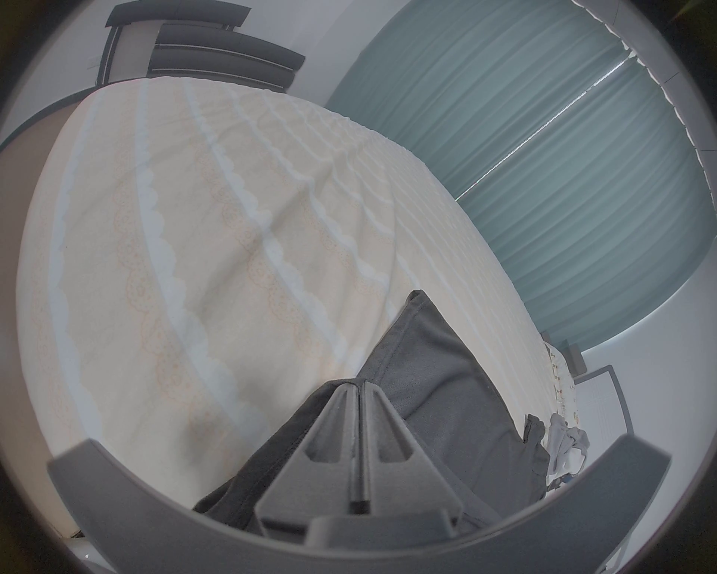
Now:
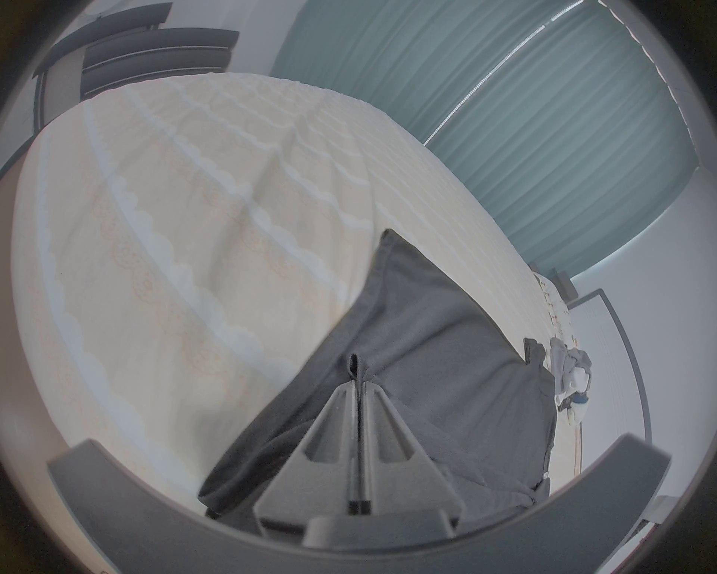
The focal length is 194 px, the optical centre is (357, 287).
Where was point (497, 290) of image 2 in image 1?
[507, 361]
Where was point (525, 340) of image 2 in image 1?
[528, 416]
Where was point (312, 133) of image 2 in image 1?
[348, 172]
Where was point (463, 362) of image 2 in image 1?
[454, 442]
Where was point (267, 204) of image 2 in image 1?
[284, 237]
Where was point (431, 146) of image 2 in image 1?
[462, 202]
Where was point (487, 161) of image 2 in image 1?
[515, 224]
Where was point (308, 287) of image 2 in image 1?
[303, 336]
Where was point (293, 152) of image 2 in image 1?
[325, 187]
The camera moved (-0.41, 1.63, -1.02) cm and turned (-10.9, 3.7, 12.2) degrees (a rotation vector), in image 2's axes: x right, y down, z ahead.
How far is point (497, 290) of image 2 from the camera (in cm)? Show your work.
Same point in image 1: (507, 361)
Lens distortion: too large to triangulate
Depth by eye: about 38.5 cm
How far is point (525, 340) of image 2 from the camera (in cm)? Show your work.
Same point in image 1: (528, 416)
Lens distortion: too large to triangulate
Depth by eye: about 35.7 cm
